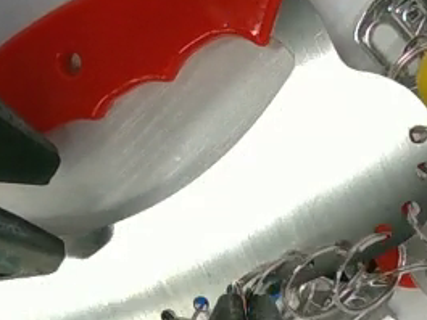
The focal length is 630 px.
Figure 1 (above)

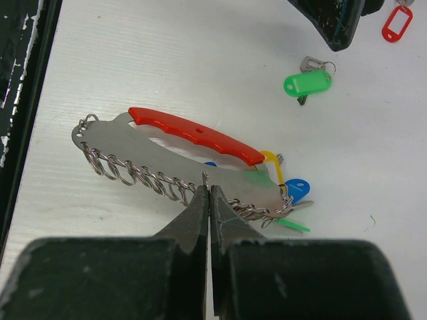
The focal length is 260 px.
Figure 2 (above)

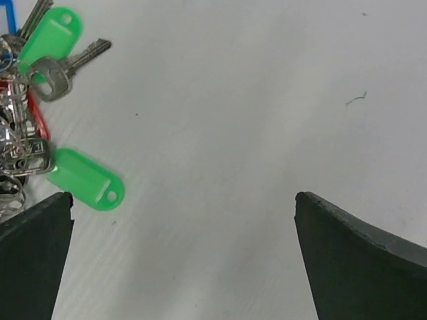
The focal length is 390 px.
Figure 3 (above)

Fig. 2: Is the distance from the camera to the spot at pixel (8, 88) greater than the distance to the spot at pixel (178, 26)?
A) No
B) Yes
A) No
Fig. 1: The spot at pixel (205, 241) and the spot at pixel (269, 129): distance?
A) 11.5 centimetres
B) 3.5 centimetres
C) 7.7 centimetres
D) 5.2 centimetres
B) 3.5 centimetres
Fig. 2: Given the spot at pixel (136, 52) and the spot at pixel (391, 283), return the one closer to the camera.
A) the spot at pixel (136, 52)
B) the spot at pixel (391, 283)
B) the spot at pixel (391, 283)
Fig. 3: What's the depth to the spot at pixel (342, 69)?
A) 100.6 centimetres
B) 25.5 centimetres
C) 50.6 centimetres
B) 25.5 centimetres
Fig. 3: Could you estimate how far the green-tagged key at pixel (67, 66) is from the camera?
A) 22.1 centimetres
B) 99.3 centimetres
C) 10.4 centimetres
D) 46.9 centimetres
A) 22.1 centimetres
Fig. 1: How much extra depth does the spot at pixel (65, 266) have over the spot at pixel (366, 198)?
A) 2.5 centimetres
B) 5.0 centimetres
A) 2.5 centimetres
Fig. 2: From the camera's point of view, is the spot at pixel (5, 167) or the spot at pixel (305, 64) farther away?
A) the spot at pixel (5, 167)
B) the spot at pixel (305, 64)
B) the spot at pixel (305, 64)
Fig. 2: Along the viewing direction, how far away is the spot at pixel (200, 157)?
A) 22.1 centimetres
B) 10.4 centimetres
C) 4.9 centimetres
A) 22.1 centimetres
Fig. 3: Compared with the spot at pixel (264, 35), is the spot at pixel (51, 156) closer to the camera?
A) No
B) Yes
B) Yes
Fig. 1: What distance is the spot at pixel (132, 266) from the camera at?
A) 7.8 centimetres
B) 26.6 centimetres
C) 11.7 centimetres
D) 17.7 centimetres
D) 17.7 centimetres
